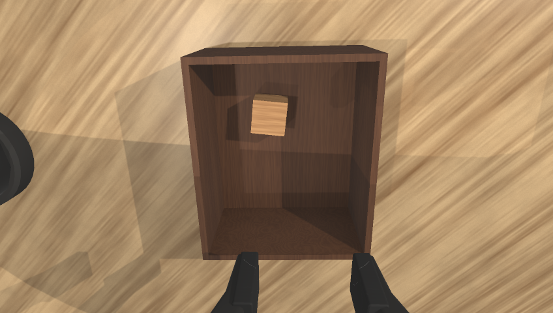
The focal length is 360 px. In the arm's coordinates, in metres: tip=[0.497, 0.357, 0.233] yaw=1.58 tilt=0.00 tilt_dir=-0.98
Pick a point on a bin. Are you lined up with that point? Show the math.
Bin: at (297, 171)
Going straight down, the gripper lands at: (295, 153)
Gap right in the picture ~ 0.002 m
Gap up in the picture ~ -0.016 m
Picture right, in the arm's axes = (cos(yaw), sin(yaw)) = (cos(1.58), sin(1.58)) = (-0.009, 1.000)
Picture up, in the arm's axes = (-sin(yaw), cos(yaw)) = (-1.000, -0.009)
Move = gap right * picture right + gap up * picture up = 0.002 * (-0.009, 1.000) + (-0.016) * (-1.000, -0.009) = (0.016, 0.002) m
Target = tip + move = (0.497, 0.357) + (0.016, 0.002) = (0.513, 0.359) m
Length of the move = sqrt(0.016**2 + 0.002**2) = 0.016 m
Lined up (within 0.02 m)? 0.016 < 0.02, so yes
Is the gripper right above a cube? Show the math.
Cube: at (269, 114)
Going straight down, the gripper lands at: (295, 153)
Gap right in the picture ~ -0.021 m
Gap up in the picture ~ 0.040 m
Picture right, in the arm's axes = (cos(yaw), sin(yaw)) = (cos(1.58), sin(1.58)) = (-0.009, 1.000)
Picture up, in the arm's axes = (-sin(yaw), cos(yaw)) = (-1.000, -0.009)
Move = gap right * picture right + gap up * picture up = -0.021 * (-0.009, 1.000) + 0.040 * (-1.000, -0.009) = (-0.040, -0.021) m
Target = tip + move = (0.497, 0.357) + (-0.040, -0.021) = (0.457, 0.336) m
Length of the move = sqrt((-0.040)**2 + (-0.021)**2) = 0.045 m
Lined up (within 0.02 m)? 0.045 >= 0.02, so no
